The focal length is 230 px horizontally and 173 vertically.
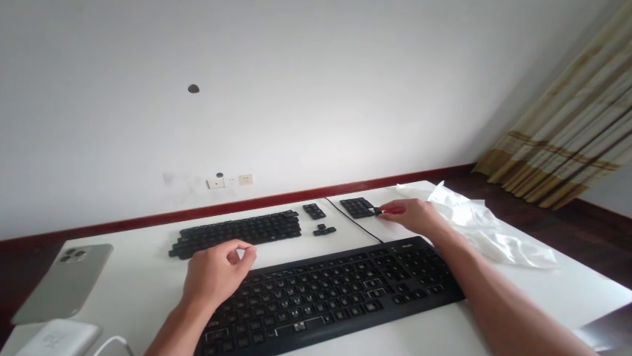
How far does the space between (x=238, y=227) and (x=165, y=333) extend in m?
0.258

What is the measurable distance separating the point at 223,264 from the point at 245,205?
122.3 centimetres

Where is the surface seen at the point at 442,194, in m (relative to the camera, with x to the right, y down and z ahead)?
(0.304, 0.057, 0.594)

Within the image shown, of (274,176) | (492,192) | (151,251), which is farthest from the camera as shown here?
(492,192)

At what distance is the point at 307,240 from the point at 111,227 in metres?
1.526

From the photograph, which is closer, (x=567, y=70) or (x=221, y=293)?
(x=221, y=293)

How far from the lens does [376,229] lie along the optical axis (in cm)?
48.8

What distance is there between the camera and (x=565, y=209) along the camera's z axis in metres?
1.873

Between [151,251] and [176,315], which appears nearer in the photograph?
[176,315]

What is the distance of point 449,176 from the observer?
2.252m

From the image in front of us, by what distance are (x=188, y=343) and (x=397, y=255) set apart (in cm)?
35.5

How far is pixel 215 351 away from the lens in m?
0.231

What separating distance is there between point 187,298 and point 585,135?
7.575 feet

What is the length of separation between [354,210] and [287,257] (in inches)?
9.12

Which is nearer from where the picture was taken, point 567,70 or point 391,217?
point 391,217

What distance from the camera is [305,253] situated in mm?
390

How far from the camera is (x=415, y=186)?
654 millimetres

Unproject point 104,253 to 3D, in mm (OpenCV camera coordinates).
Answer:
(-389, 180, 353)

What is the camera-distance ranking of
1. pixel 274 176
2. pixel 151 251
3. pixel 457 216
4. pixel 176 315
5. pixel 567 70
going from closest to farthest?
pixel 176 315 < pixel 151 251 < pixel 457 216 < pixel 274 176 < pixel 567 70

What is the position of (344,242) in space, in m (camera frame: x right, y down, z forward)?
(0.054, 0.166, 0.434)

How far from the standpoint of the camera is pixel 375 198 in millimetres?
594

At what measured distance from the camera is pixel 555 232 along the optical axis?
1610mm

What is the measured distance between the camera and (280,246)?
16.01 inches
